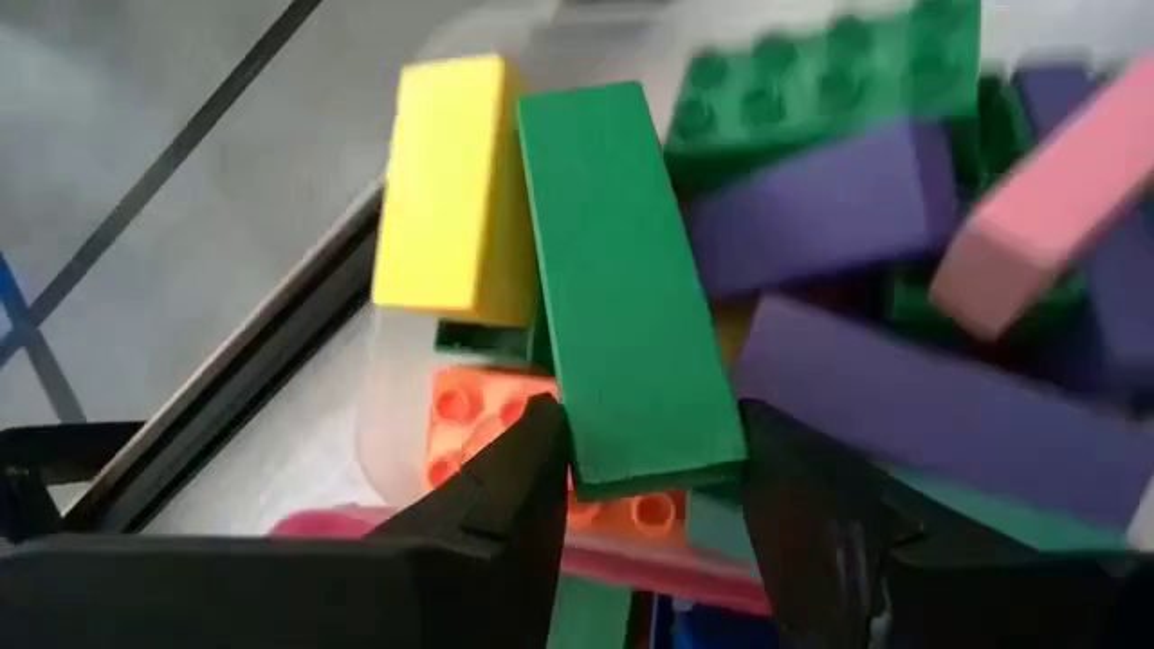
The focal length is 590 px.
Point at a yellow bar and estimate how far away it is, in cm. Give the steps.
Position in the image: (451, 190)
Edges: (451, 320), (479, 57)
Span in pixels = √((479 − 451)² + (320 − 57)²) = 264 px
True span ≈ 6.4 cm
Distance = focal length × true span ÷ span in pixels = 590 × 6.4 ÷ 264 = 14.3 cm
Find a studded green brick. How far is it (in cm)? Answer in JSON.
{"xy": [830, 73], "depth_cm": 12.5}
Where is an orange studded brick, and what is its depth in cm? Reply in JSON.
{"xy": [473, 406], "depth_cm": 13.4}
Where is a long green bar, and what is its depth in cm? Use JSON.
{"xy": [628, 287], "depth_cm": 11.1}
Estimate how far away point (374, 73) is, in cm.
133.8
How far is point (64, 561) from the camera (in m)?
0.036
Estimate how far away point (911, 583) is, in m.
0.054
